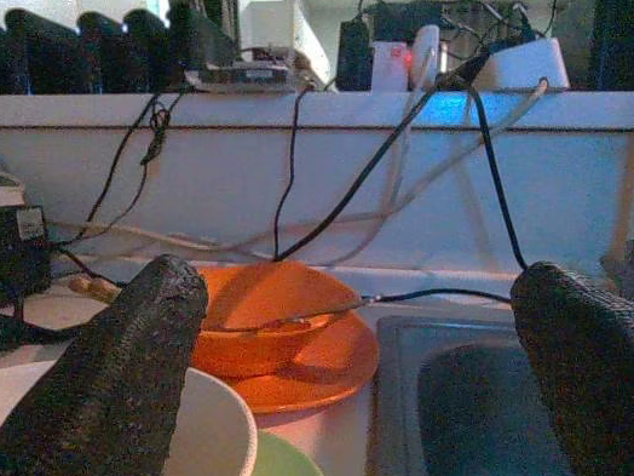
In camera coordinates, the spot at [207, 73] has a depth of 0.500 m.
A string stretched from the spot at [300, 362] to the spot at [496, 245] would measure 0.263 m.
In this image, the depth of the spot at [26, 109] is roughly 0.568 m.
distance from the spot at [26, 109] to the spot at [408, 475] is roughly 0.565 m
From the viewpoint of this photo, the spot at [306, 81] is 0.519 m away.
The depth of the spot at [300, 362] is 0.386 m.
